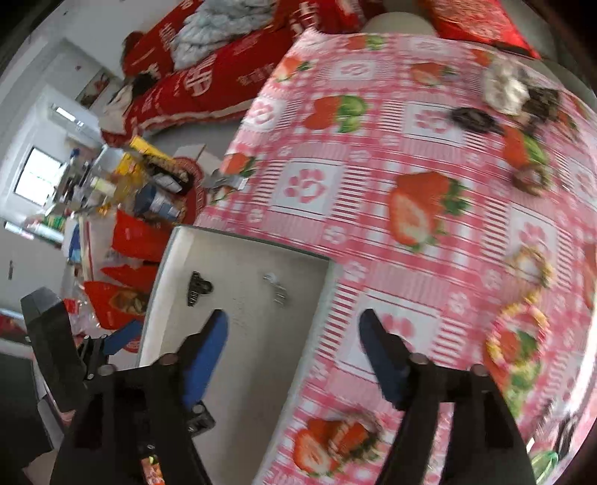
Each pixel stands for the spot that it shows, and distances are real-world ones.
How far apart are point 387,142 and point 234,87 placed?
42.01 inches

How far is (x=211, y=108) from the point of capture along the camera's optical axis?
3.610 ft

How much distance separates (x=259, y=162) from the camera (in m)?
0.289

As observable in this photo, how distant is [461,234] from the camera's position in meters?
0.162

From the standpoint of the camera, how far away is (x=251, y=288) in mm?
227

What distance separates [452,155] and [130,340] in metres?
0.390

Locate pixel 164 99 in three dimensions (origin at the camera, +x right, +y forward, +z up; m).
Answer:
(-0.865, 1.103, 1.049)

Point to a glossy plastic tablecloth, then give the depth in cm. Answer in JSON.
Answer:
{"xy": [373, 156], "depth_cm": 21.8}

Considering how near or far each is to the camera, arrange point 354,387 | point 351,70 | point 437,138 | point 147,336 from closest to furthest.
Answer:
1. point 354,387
2. point 437,138
3. point 147,336
4. point 351,70

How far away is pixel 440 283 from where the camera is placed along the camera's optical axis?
0.161m

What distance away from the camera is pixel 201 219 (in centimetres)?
29.8

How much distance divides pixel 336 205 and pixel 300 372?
156mm

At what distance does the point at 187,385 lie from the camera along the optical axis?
67mm

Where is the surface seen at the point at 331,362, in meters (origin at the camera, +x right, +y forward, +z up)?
(0.034, 0.181, -0.094)

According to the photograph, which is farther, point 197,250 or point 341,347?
point 197,250

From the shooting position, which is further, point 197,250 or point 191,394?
point 197,250

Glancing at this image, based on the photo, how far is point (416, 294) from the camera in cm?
16.8

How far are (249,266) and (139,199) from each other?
20.81 inches
